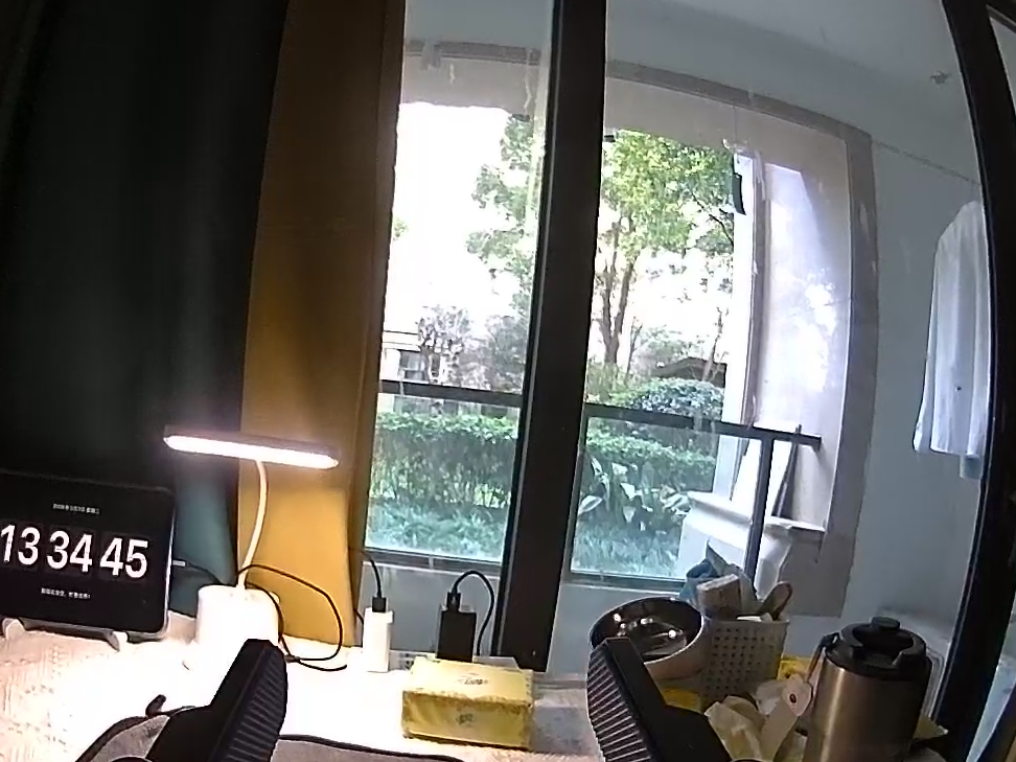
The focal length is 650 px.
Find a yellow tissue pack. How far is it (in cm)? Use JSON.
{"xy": [454, 699], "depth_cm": 55.4}
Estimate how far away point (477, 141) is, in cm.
116.2
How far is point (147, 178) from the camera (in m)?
0.65
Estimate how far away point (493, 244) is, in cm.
120.2
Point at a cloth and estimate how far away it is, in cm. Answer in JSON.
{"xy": [953, 416], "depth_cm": 142.9}
